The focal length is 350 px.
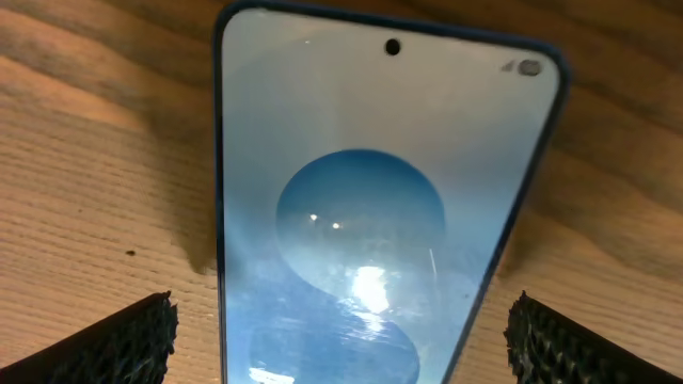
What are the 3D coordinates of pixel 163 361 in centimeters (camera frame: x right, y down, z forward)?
(-4.8, 4.5, 9.1)

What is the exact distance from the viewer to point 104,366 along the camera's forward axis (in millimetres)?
70

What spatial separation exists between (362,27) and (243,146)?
38mm

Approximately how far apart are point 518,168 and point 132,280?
0.391 ft

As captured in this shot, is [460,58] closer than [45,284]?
Yes

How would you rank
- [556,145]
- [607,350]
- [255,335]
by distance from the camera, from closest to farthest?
[607,350] → [556,145] → [255,335]

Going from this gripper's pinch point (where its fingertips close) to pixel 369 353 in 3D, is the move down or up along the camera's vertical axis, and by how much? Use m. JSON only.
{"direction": "down", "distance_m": 0.017}

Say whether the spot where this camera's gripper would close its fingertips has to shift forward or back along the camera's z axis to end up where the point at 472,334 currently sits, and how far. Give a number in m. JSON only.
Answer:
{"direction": "forward", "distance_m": 0.021}

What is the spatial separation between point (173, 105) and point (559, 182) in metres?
0.10

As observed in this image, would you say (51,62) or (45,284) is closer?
(51,62)

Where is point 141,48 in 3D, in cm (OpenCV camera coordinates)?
(-4.8, -3.4, 8.1)

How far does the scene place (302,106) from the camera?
0.08 m

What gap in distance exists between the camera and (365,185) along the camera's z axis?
8.5 centimetres

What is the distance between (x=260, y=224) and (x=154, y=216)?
0.04 m

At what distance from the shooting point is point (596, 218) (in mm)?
95

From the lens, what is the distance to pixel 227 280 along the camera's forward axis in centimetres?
10.1

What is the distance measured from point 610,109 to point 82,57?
128 millimetres

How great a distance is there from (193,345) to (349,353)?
0.191 ft

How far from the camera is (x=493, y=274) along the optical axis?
105 millimetres

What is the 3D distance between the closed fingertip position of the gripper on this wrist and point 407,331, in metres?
0.02

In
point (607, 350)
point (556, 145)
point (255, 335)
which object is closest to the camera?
point (607, 350)

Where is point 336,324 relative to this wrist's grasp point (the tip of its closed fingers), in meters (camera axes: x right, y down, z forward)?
(-0.001, 0.006, 0.009)

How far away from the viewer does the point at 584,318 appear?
0.11 m

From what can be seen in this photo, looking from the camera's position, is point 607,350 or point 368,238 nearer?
point 607,350

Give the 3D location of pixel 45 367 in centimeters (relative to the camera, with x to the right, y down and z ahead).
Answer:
(-5.0, 3.0, 5.8)

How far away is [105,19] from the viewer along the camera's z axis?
79 mm

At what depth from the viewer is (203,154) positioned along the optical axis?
0.302 ft
